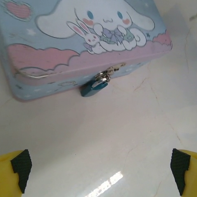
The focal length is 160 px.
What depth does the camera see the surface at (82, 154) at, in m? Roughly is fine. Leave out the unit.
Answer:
0.18
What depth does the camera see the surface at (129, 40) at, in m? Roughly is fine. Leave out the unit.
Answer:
0.15
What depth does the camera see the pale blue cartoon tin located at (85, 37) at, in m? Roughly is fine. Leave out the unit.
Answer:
0.13
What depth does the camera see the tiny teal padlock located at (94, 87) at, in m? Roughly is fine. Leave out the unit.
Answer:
0.18
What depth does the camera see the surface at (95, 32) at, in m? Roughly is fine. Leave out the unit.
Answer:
0.13
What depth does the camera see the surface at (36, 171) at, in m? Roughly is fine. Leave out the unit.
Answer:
0.15
